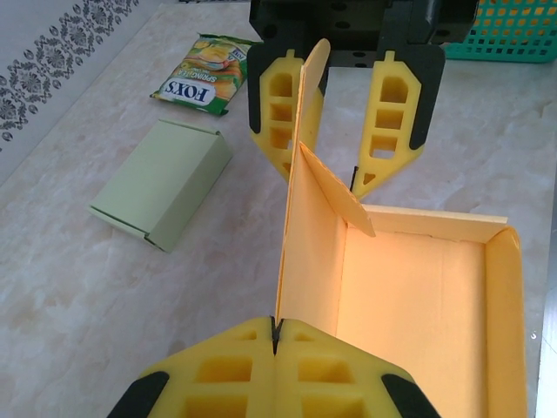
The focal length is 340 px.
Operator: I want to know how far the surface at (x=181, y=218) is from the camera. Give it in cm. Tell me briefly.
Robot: The estimated depth of the surface at (x=181, y=218) from the camera is 39.0 cm.
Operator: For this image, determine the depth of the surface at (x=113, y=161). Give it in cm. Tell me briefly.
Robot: Looking through the camera, the surface at (x=113, y=161) is about 49.4 cm away.
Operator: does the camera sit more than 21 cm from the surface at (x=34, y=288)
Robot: Yep
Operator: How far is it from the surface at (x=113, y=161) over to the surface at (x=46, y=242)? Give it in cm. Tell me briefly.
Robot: The Euclidean distance from the surface at (x=113, y=161) to the surface at (x=46, y=242) measures 14.0 cm.
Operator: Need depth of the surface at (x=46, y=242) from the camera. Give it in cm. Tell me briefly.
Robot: From where the picture was taken, the surface at (x=46, y=242) is about 44.2 cm away.
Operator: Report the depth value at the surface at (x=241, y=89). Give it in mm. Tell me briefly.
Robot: The surface at (x=241, y=89) appears at a camera distance of 507 mm.
